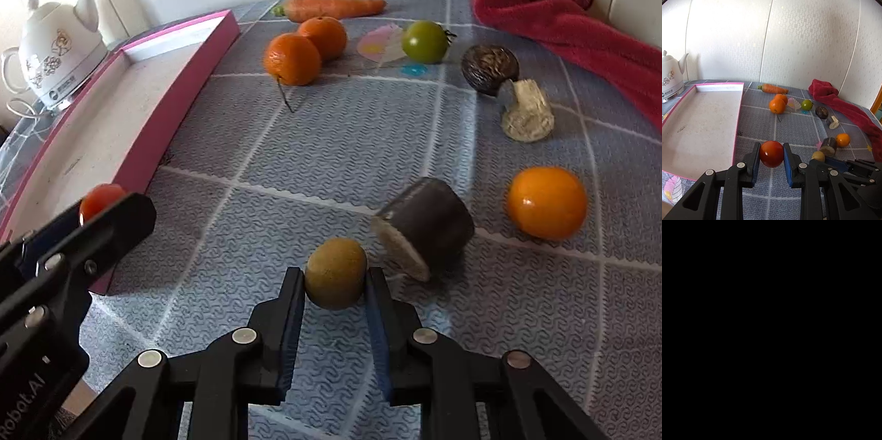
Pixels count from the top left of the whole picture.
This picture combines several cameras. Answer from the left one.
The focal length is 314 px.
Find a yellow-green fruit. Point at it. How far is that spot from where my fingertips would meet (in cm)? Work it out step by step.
Where the fingertips would meet: at (336, 279), depth ~ 12.9 cm
Yellow-green fruit: at (336, 279), depth ~ 10.9 cm
Forward = object depth - fingertip depth = 10.9 - 12.9 = -2.0 cm
Right of the fingertips ~ 0.0 cm
Down from the fingertips ~ -0.6 cm
Distance = sqrt(forward**2 + right**2 + down**2) = sqrt((-2.0)**2 + 0.0**2 + (-0.6)**2) = 2.1 cm
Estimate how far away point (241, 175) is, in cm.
18.2
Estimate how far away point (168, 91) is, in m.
0.204
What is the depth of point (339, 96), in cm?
20.5
